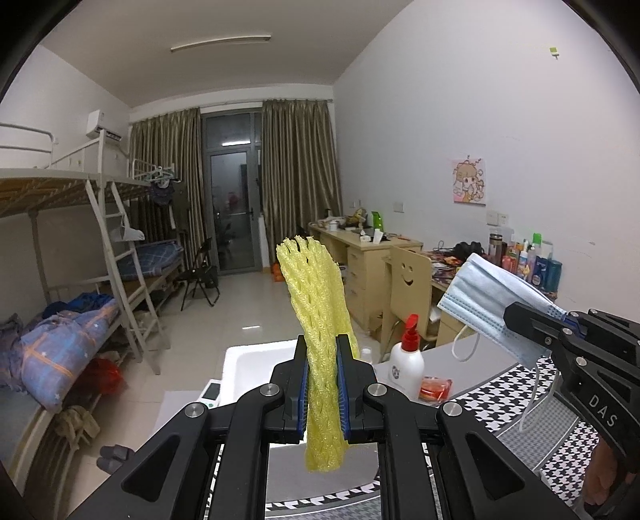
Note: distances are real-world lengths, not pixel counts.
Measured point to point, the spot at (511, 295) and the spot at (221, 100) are four hundred twenty-four centimetres apart.
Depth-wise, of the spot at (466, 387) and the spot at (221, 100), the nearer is the spot at (466, 387).
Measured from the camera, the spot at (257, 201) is three hundred sixty-four centimetres away.
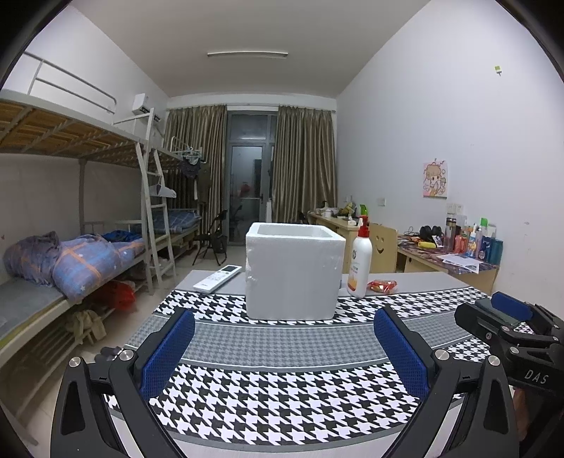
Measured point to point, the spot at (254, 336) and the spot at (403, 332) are thirty centimetres apart.
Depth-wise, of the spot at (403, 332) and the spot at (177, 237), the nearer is the spot at (403, 332).
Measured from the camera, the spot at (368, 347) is thirty-one centimetres away.
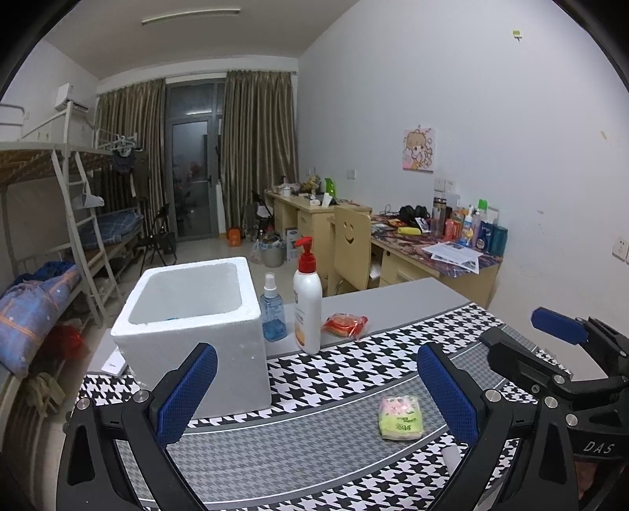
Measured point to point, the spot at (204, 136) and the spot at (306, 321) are three hundred eighty-nine centimetres apart.
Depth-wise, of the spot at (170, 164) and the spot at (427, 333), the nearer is the spot at (427, 333).
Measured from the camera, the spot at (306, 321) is thirty-eight centimetres away.
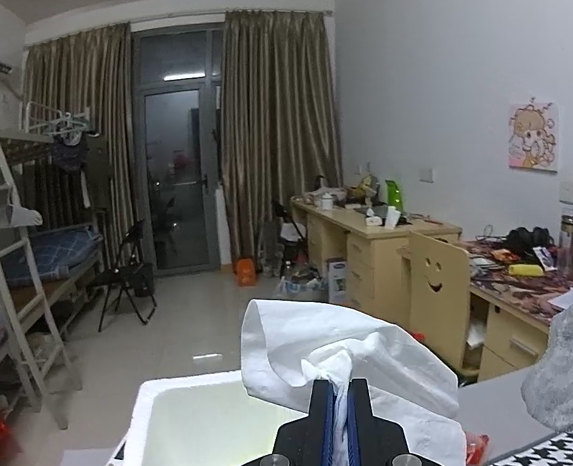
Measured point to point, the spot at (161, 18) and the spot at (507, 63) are three hundred thirty-eight centimetres apart.
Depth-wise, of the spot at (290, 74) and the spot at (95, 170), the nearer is the spot at (95, 170).
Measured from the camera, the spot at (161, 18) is three hundred thirty-four centimetres away.
